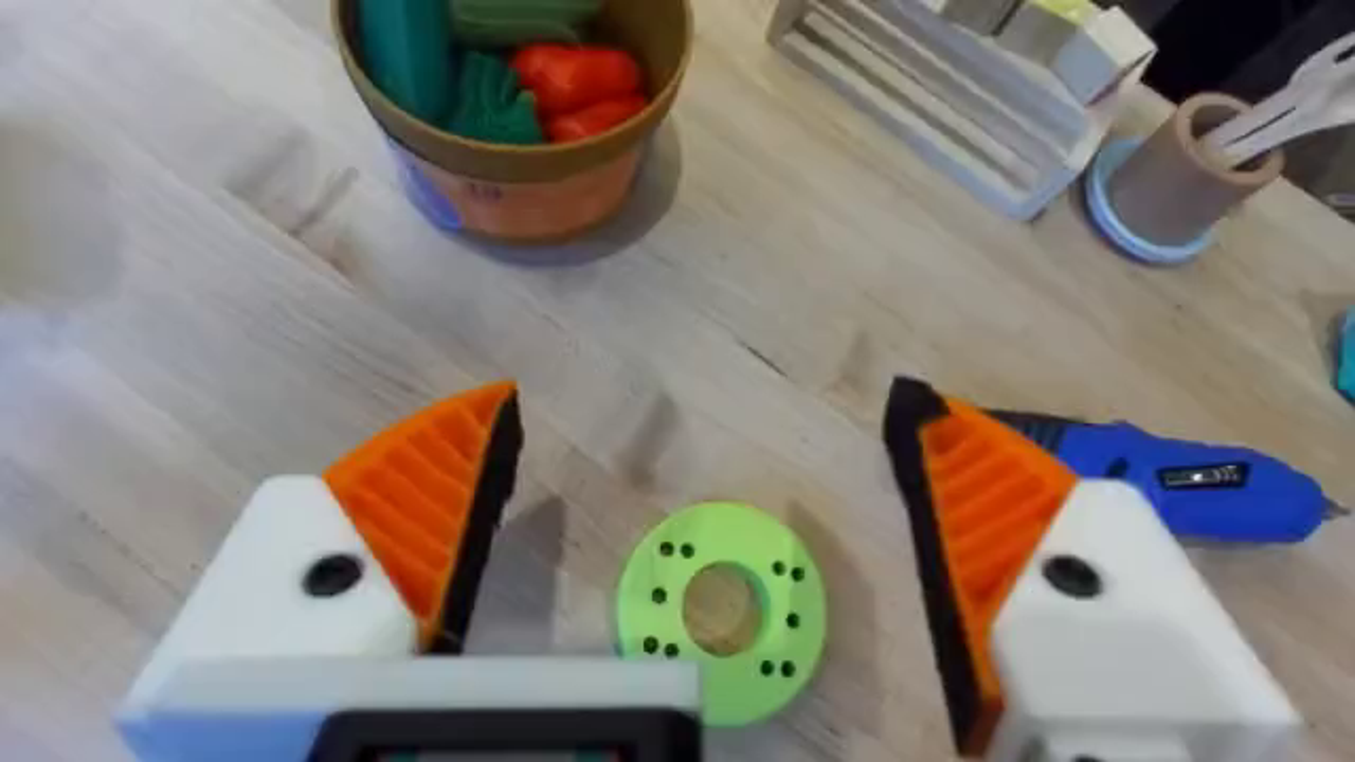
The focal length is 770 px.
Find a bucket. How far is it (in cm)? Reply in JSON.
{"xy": [519, 128], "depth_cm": 32.4}
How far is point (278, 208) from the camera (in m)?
0.362
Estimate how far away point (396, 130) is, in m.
0.290
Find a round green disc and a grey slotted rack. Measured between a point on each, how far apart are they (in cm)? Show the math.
Round green disc: pixel (720, 604), depth ≈ 33.4 cm
Grey slotted rack: pixel (955, 85), depth ≈ 42.0 cm
Gap across the image ≈ 28.8 cm
Depth gap = 42.0 − 33.4 = 8.6 cm
Distance = √(gap across the image² + depth gap²) = √(28.8² + 8.6²) = 30.1 cm
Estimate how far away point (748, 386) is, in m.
0.374
